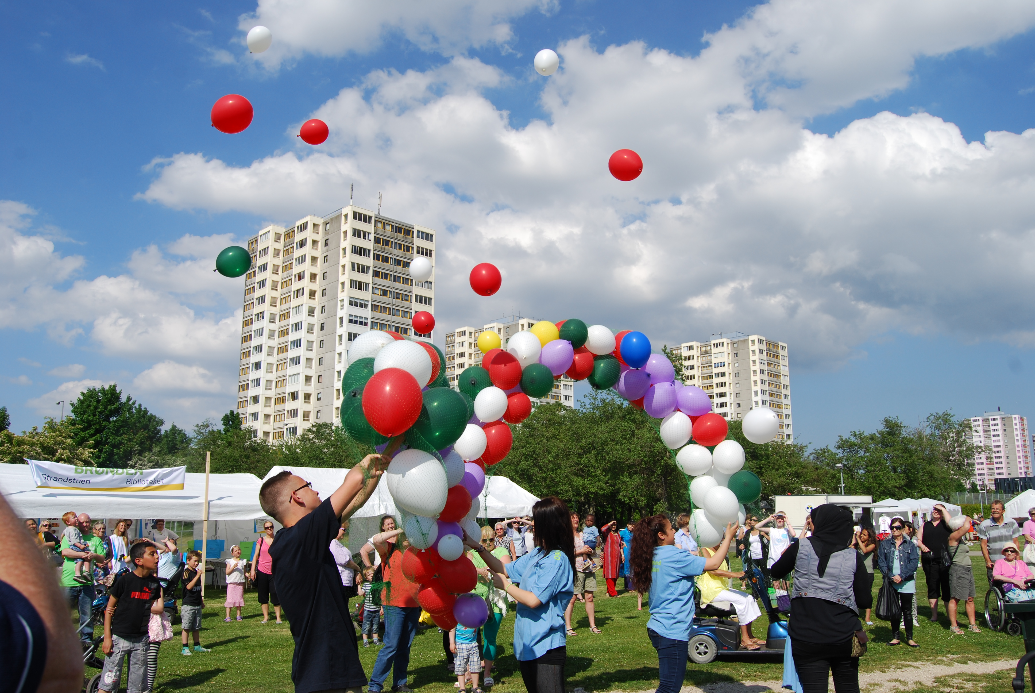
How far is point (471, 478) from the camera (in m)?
6.30
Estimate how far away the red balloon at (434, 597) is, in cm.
568.4
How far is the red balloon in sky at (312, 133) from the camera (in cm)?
718.4
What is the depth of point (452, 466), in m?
5.43
